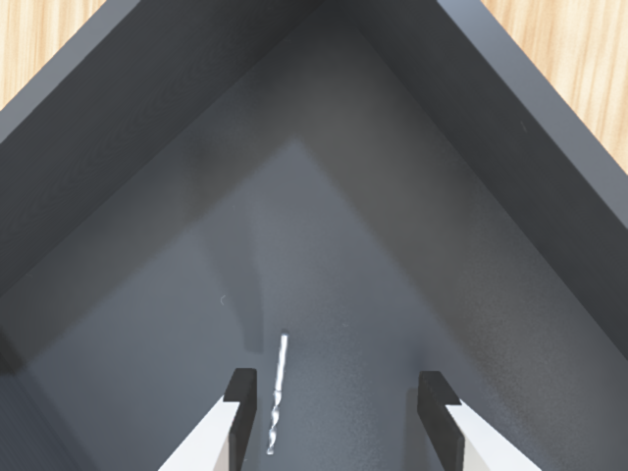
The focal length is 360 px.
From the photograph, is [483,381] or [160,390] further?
[160,390]

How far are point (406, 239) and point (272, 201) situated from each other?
5.9cm

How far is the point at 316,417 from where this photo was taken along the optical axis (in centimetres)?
15.9

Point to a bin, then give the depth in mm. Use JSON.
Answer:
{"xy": [311, 230], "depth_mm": 155}

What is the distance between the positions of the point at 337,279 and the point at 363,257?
15mm

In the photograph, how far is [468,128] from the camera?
0.118 metres

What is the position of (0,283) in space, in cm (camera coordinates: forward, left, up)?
(17.1, 14.8, -2.3)

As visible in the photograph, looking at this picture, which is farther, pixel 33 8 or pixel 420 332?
pixel 33 8

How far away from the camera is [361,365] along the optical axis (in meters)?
0.155

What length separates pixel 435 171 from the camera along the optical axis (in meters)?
0.146

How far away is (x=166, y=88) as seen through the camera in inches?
5.16

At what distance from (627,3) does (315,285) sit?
0.160 m

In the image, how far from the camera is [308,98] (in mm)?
153

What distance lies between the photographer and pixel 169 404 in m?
0.171

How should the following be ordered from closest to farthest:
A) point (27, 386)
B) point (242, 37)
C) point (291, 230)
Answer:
point (242, 37), point (291, 230), point (27, 386)

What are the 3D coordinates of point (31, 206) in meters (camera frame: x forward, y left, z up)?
(0.138, 0.108, 0.011)

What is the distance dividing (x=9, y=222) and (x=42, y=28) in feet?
0.337

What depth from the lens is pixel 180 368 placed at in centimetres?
16.9
